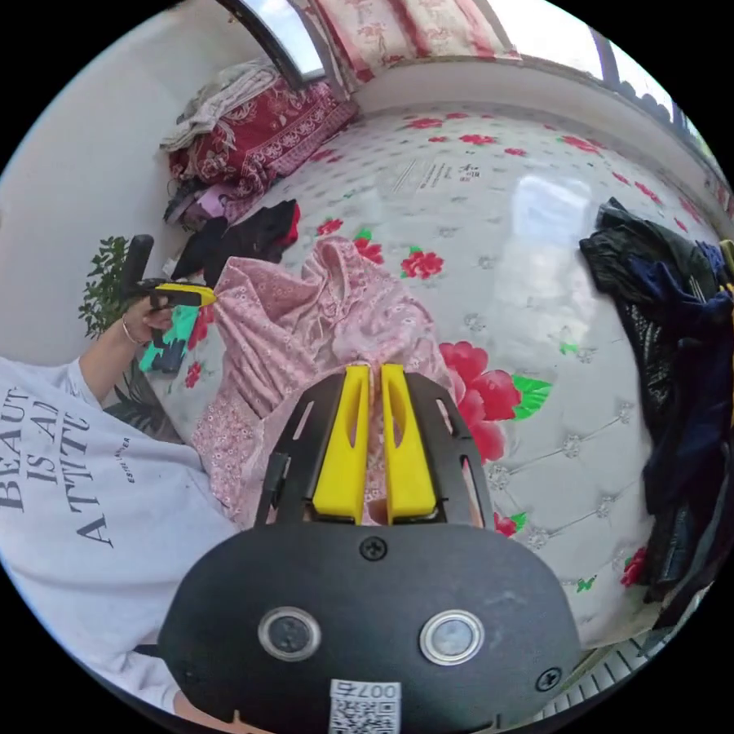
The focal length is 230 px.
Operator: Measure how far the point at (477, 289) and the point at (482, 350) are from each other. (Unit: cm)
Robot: My estimate is 11.2 centimeters.
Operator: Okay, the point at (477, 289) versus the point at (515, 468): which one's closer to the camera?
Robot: The point at (515, 468) is nearer the lens.
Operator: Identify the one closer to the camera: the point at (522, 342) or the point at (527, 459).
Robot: the point at (527, 459)
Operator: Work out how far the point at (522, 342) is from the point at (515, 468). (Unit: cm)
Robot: Approximately 17.7 centimeters.
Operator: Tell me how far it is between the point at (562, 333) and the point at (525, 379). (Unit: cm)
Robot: Straight line: 10.5 centimeters.
